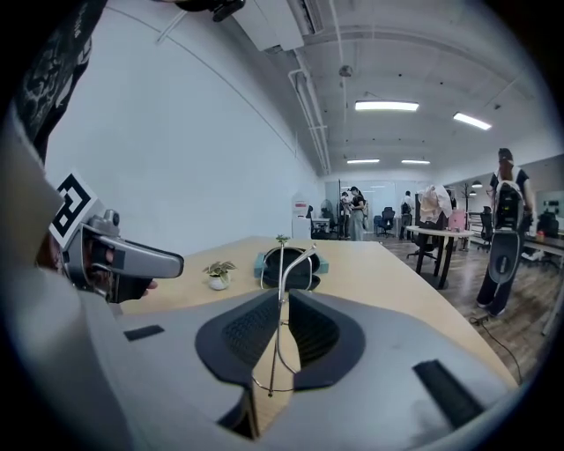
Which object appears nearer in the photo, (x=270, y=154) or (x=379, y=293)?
(x=379, y=293)

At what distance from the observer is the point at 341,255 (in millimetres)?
608

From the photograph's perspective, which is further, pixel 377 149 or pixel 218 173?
pixel 377 149

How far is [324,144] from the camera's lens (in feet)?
10.277

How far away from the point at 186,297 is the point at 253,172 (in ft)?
4.046

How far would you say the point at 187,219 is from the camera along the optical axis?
2.195ft

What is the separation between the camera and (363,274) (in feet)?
1.294

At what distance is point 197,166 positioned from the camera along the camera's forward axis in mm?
718

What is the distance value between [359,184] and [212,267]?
550.9 centimetres

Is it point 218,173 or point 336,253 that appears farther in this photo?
point 218,173

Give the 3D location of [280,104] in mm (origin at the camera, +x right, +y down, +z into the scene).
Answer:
(-32, -2168, 1963)

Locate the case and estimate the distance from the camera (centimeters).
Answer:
[300, 279], 35.3 centimeters

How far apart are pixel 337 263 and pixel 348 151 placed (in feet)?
18.290

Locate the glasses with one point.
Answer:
[281,271]

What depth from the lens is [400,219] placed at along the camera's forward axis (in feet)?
12.864

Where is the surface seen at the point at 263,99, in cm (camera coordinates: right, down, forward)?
(-26.3, -167.2, 140.5)

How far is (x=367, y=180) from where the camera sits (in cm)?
444.0

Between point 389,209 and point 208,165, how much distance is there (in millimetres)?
5452

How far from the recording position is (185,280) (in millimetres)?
359
